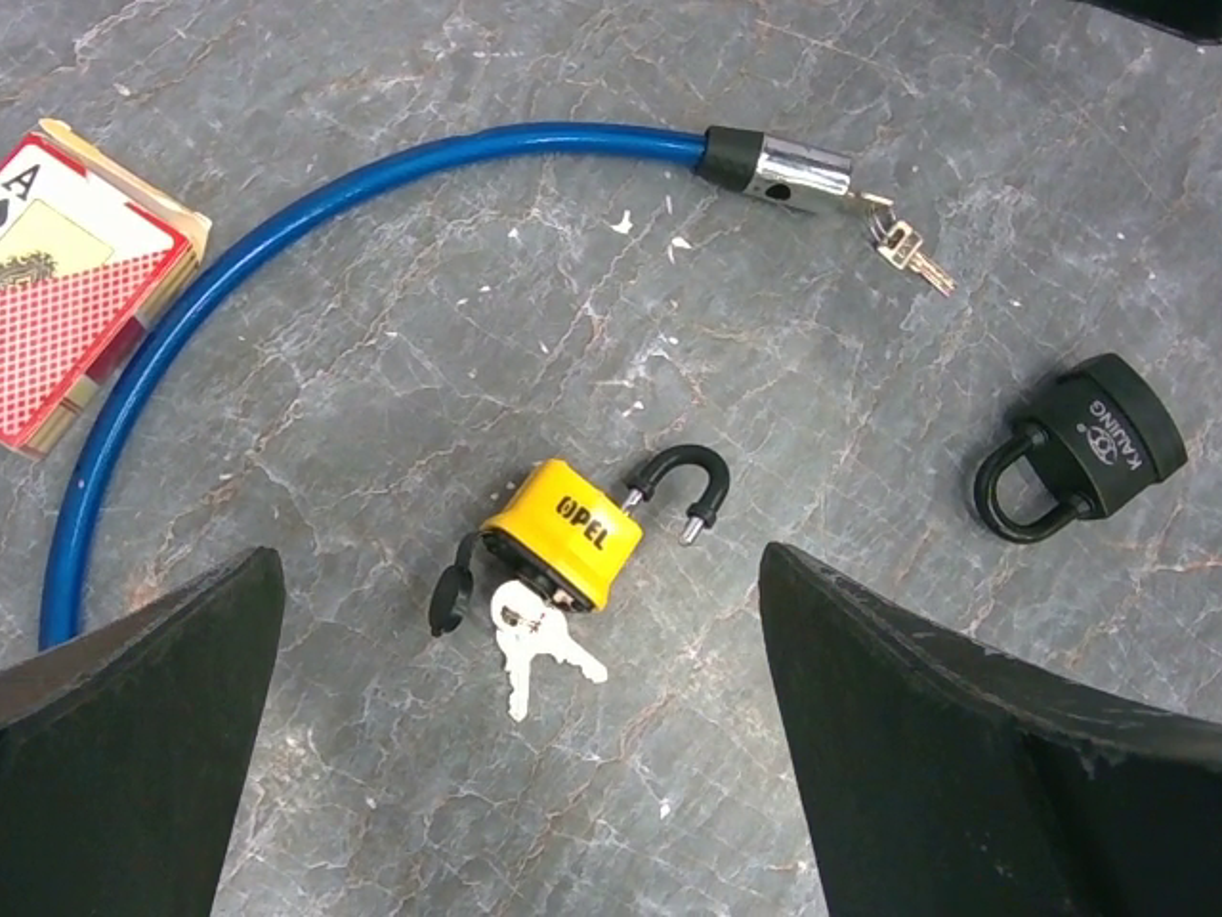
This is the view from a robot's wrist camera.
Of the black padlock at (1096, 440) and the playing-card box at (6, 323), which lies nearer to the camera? the playing-card box
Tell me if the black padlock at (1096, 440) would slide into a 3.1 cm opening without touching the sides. no
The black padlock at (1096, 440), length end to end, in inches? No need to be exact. about 3 in
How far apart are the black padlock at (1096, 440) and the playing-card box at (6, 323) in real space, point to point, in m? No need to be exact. about 0.41 m
